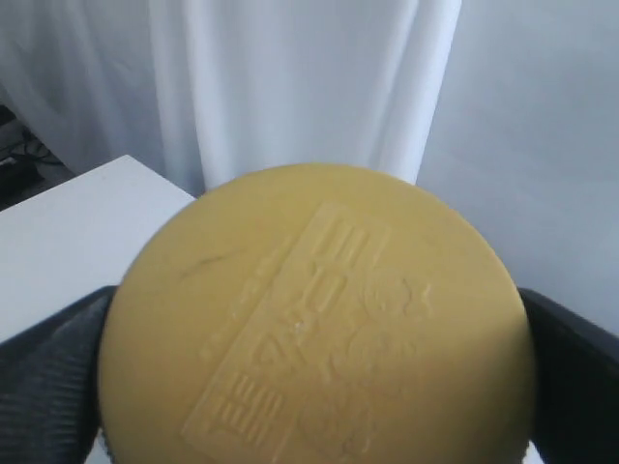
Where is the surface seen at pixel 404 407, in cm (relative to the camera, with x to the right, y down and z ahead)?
(1.5, 3.1, 7.6)

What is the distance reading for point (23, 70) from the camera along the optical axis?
170.4 cm

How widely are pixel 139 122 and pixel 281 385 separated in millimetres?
1213

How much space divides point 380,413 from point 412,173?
1.989 ft

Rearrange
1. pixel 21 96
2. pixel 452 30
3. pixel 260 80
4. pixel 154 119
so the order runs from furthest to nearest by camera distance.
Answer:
pixel 21 96 > pixel 154 119 > pixel 260 80 > pixel 452 30

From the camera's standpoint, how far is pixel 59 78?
147.0 centimetres

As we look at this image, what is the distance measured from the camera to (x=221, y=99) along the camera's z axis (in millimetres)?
796

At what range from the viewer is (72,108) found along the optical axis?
1.526 metres

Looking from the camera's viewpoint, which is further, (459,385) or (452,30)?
(452,30)

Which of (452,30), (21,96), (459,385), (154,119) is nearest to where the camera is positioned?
(459,385)

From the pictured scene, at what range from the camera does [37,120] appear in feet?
6.221

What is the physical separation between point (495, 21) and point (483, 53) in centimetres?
3.7

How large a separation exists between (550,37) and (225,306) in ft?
1.703

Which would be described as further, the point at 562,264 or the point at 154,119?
the point at 154,119

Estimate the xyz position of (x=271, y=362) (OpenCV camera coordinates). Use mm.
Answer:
(-6, 24, 77)

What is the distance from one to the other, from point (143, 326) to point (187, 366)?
1.2 centimetres

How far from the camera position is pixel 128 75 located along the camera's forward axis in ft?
3.621

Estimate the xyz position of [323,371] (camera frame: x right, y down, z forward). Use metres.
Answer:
(0.002, 0.026, 0.077)

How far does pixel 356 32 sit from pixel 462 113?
6.59 inches

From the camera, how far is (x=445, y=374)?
7.9 centimetres

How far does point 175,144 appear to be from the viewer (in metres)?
0.972

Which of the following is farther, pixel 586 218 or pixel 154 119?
pixel 154 119

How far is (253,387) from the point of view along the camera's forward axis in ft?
0.248
